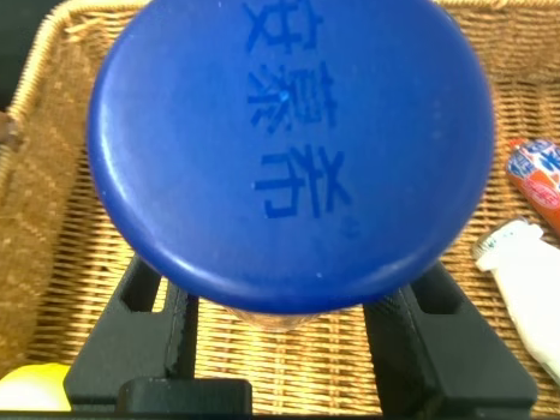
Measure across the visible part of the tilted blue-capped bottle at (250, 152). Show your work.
Actual size ~ 6.2 cm
Endpoints: (88, 152), (492, 152)
Apparent size = 492 - 88 = 404 px
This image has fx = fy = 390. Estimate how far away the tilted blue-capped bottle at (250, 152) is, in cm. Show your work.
Distance = focal length * actual size / apparent size = 390 * 6.2 / 404 = 6.0 cm
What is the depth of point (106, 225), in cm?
25.5
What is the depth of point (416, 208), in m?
0.06
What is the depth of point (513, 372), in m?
0.07
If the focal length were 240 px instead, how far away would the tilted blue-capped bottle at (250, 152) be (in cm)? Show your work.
Distance = focal length * actual size / apparent size = 240 * 6.2 / 404 = 3.7 cm
